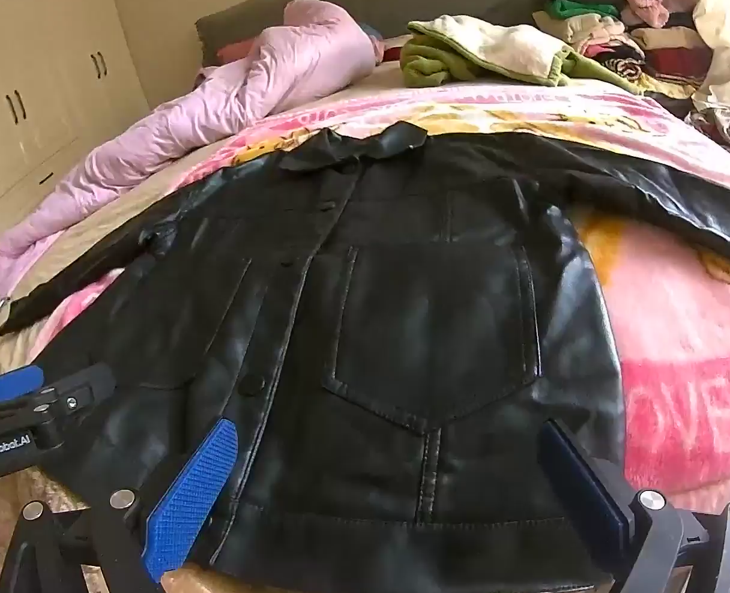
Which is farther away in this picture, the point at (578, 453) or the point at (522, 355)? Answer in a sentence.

I think the point at (522, 355).

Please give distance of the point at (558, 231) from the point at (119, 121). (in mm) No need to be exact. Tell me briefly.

Somewhere around 2975mm.

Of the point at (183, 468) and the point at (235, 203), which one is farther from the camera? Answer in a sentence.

The point at (235, 203) is more distant.

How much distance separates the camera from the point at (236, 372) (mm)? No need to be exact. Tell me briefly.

Somewhere near 238mm.

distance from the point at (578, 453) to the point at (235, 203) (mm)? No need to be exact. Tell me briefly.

Just about 456mm.

